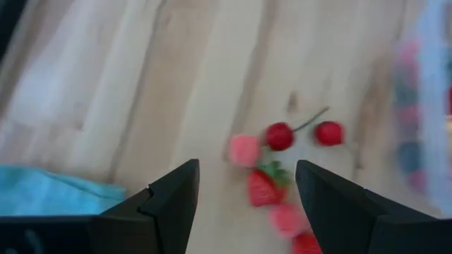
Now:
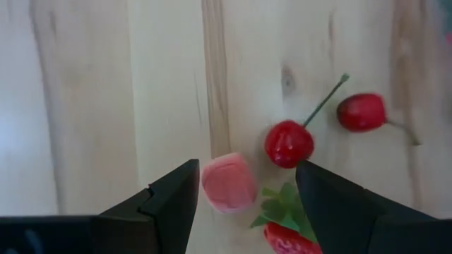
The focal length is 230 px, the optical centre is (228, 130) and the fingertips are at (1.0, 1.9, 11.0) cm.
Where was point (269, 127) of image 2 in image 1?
[271, 124]
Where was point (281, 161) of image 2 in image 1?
[273, 144]
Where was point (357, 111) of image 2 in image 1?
[325, 131]
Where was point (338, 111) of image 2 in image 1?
[315, 128]
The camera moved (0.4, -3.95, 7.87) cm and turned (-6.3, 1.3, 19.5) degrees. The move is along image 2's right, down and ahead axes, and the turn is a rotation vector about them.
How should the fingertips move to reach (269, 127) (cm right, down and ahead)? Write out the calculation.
Same point in image 1: (271, 124)
Lens distortion: small
With the camera's turn undone = (271, 124) rotated by (6.3, -1.3, -19.5) degrees = (257, 86)
Parallax in y = 86 − 127 = -41 px
Pixels from centre = 86 − 130 = -44 px
Depth = (focal length × move down − pixels from centre × move ahead) ÷ parallax = (230 × (-3.95) − (-44) × 7.87) ÷ (-41) = (-908.5 − (-346.28)) ÷ (-41) = -562.22 ÷ (-41) = 13.7 cm
Right of the camera = (x − centre x) × depth ÷ focal length = (269 − 228) × 13.7 ÷ 230 = 2.4 cm
Down from the camera = (y − centre y) × depth ÷ focal length = (127 − 130) × 13.7 ÷ 230 = -0.2 cm
From the fingertips = (right, down, depth) − fingertips = (2.4, -0.2, 13.7) − (1.0, 1.9, 11.0) = (1.4, -2.1, 2.7) cm
Between the fingers? no
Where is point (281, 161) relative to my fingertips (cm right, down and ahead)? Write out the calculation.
Same point in image 1: (273, 144)
Lens distortion: small
With the camera's turn undone = (273, 144) rotated by (6.3, -1.3, -19.5) degrees = (266, 104)
Parallax in y = 104 − 161 = -57 px
Pixels from centre = 104 − 130 = -26 px
Depth = (focal length × move down − pixels from centre × move ahead) ÷ parallax = (230 × (-3.95) − (-26) × 7.87) ÷ (-57) = (-908.5 − (-204.62)) ÷ (-57) = -703.88 ÷ (-57) = 12.3 cm
Right of the camera = (x − centre x) × depth ÷ focal length = (281 − 228) × 12.3 ÷ 230 = 2.8 cm
Down from the camera = (y − centre y) × depth ÷ focal length = (161 − 130) × 12.3 ÷ 230 = 1.7 cm
From the fingertips = (right, down, depth) − fingertips = (2.8, 1.7, 12.3) − (1.0, 1.9, 11.0) = (1.8, -0.2, 1.3) cm
Between the fingers? maybe
